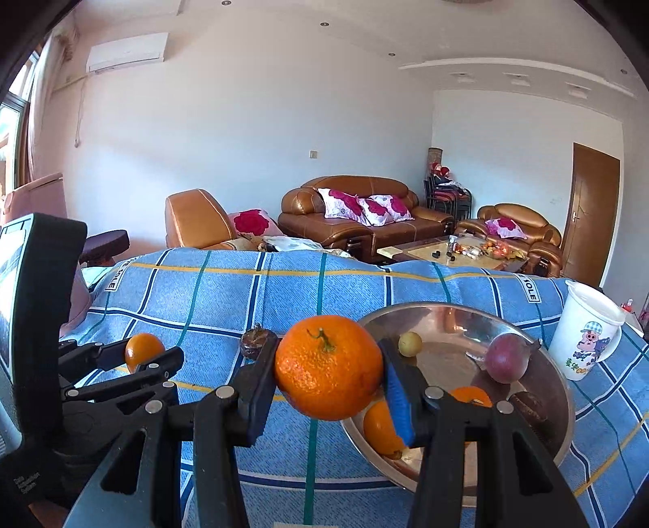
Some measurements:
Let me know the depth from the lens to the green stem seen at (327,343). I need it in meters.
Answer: 0.097
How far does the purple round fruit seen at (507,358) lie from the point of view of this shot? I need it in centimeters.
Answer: 18.6
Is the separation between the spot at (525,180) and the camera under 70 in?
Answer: no
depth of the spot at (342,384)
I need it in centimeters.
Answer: 8.8
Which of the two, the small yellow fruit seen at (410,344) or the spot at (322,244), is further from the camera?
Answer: spot at (322,244)
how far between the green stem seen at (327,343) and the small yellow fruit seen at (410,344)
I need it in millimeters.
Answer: 169
